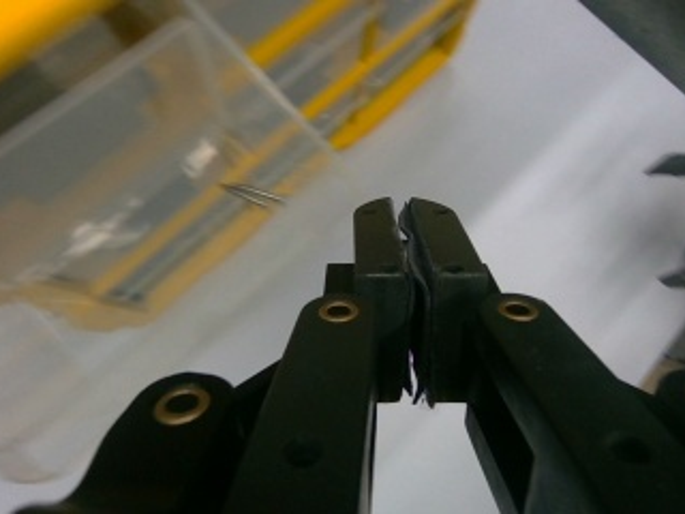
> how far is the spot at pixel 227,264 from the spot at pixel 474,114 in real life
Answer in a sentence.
A string stretched from the spot at pixel 474,114 to the spot at pixel 227,264 would measure 11.3 inches.
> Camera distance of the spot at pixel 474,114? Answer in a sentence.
The camera is separated from the spot at pixel 474,114 by 18.5 inches.
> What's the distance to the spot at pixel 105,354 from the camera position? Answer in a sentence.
The depth at the spot at pixel 105,354 is 16.0 inches.
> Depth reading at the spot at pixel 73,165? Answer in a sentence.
From the viewpoint of this photo, the spot at pixel 73,165 is 6.6 inches away.
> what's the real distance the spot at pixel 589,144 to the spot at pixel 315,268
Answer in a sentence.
The spot at pixel 589,144 and the spot at pixel 315,268 are 12.3 inches apart.
